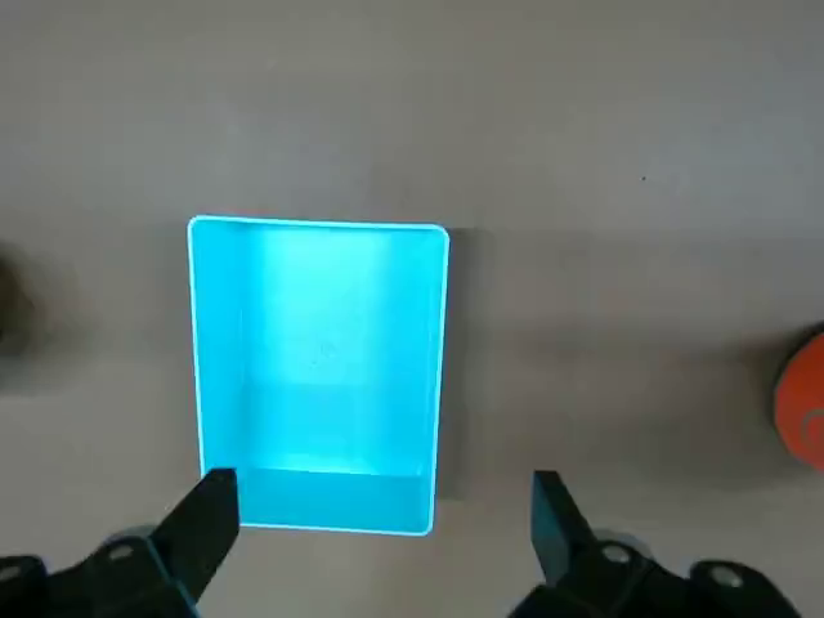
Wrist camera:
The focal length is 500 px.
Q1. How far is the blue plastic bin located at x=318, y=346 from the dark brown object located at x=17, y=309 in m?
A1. 0.359 m

